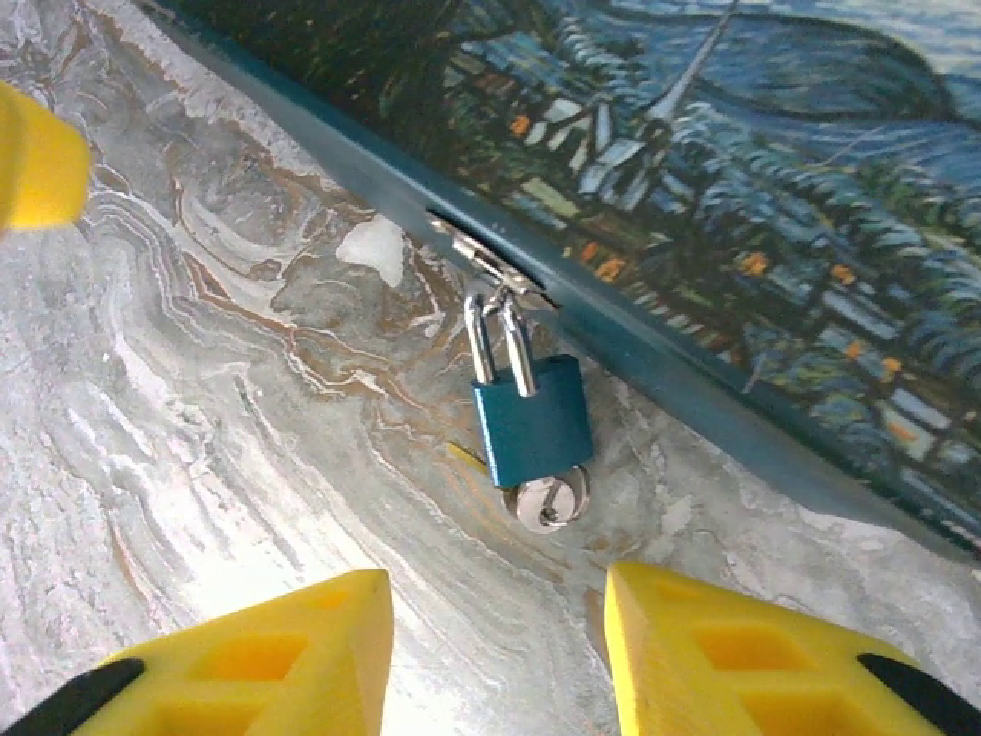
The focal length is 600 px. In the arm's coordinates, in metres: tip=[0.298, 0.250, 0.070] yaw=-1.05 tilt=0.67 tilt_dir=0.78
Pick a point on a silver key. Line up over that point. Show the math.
Silver key: at (549, 499)
Spot straight below the gripper: (542, 558)
Error right in the image ≈ 0.002 m
Error up in the image ≈ 0.014 m
Image right, in the arm's axes = (cos(yaw), sin(yaw)) = (cos(-1.05), sin(-1.05)) = (0.498, -0.867)
Image up, in the arm's axes = (-sin(yaw), cos(yaw)) = (0.867, 0.498)
Move = error right × image right + error up × image up = 0.002 × (0.498, -0.867) + 0.014 × (0.867, 0.498) = (0.013, 0.005) m
New position = tip + move = (0.298, 0.250) + (0.013, 0.005) = (0.311, 0.255) m
Distance to move = √(0.013² + 0.005²) = 0.014 m
Lined up to begin with (within 0.02 m)? 0.014 < 0.02, so yes
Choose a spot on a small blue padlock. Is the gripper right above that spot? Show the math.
Small blue padlock: at (534, 414)
Spot straight below the gripper: (542, 558)
Error right in the image ≈ 0.001 m
Error up in the image ≈ 0.033 m
Image right, in the arm's axes = (cos(yaw), sin(yaw)) = (cos(-1.05), sin(-1.05)) = (0.498, -0.867)
Image up, in the arm's axes = (-sin(yaw), cos(yaw)) = (0.867, 0.498)
Move = error right × image right + error up × image up = 0.001 × (0.498, -0.867) + 0.033 × (0.867, 0.498) = (0.029, 0.016) m
New position = tip + move = (0.298, 0.250) + (0.029, 0.016) = (0.327, 0.266) m
Distance to move = √(0.029² + 0.016²) = 0.033 m
Lined up (within 0.02 m)? 0.033 ≥ 0.02, so no
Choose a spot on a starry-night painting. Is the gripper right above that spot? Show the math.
Starry-night painting: at (736, 184)
Spot straight below the gripper: (542, 558)
Error right in the image ≈ 0.036 m
Error up in the image ≈ 0.053 m
Image right, in the arm's axes = (cos(yaw), sin(yaw)) = (cos(-1.05), sin(-1.05)) = (0.498, -0.867)
Image up, in the arm's axes = (-sin(yaw), cos(yaw)) = (0.867, 0.498)
Move = error right × image right + error up × image up = 0.036 × (0.498, -0.867) + 0.053 × (0.867, 0.498) = (0.064, -0.005) m
New position = tip + move = (0.298, 0.250) + (0.064, -0.005) = (0.362, 0.245) m
Distance to move = √(0.064² + (-0.005)²) = 0.064 m
Lined up (within 0.02 m)? 0.064 ≥ 0.02, so no
